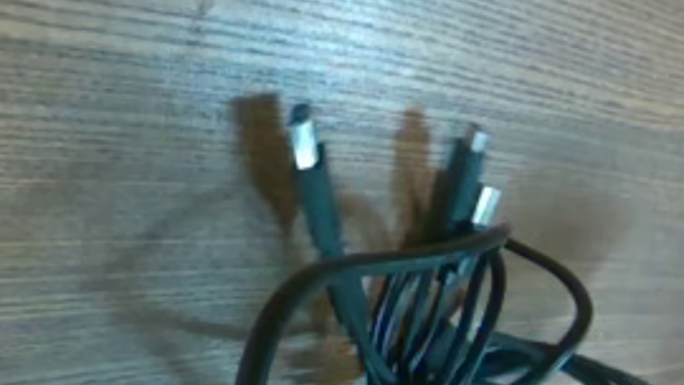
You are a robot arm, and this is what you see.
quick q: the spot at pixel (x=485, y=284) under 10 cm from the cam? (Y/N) N
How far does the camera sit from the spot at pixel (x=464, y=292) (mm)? around 275 mm
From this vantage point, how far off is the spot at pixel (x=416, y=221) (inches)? around 10.5 in
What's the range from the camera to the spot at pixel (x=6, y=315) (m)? around 0.180 m
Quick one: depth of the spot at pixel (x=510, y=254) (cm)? around 31.0 cm
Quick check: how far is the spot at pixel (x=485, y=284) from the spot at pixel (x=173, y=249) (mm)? around 129 mm
